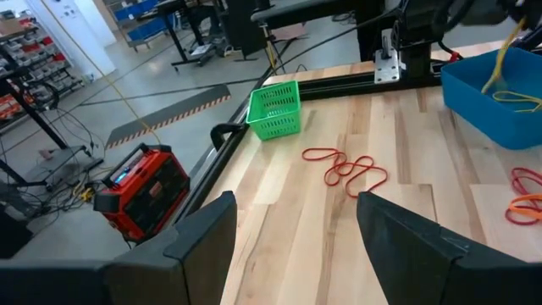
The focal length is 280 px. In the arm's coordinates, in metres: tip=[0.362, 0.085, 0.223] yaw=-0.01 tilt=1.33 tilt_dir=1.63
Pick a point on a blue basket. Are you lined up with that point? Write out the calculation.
Blue basket: at (512, 128)
Going straight down, the gripper lands: below the picture
Error right in the picture ~ 0.266 m
Error up in the picture ~ 0.238 m
Picture right, in the arm's axes = (cos(yaw), sin(yaw)) = (cos(-0.01), sin(-0.01)) = (1.000, -0.010)
Picture up, in the arm's axes = (-sin(yaw), cos(yaw)) = (0.010, 1.000)
Move = error right * picture right + error up * picture up = 0.266 * (1.000, -0.010) + 0.238 * (0.010, 1.000) = (0.268, 0.235) m
Goal = tip + move = (0.362, 0.085) + (0.268, 0.235) = (0.630, 0.320) m
Distance to move = sqrt(0.268**2 + 0.235**2) = 0.356 m
Lined up (within 0.02 m)? 0.356 >= 0.02, so no
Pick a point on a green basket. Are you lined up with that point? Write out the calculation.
Green basket: at (273, 118)
Going straight down, the gripper lands: below the picture
Error right in the picture ~ -0.057 m
Error up in the picture ~ 0.409 m
Picture right, in the arm's axes = (cos(yaw), sin(yaw)) = (cos(-0.01), sin(-0.01)) = (1.000, -0.010)
Picture up, in the arm's axes = (-sin(yaw), cos(yaw)) = (0.010, 1.000)
Move = error right * picture right + error up * picture up = -0.057 * (1.000, -0.010) + 0.409 * (0.010, 1.000) = (-0.053, 0.410) m
Goal = tip + move = (0.362, 0.085) + (-0.053, 0.410) = (0.309, 0.495) m
Distance to move = sqrt((-0.053)**2 + 0.410**2) = 0.413 m
Lined up (within 0.02 m)? 0.413 >= 0.02, so no
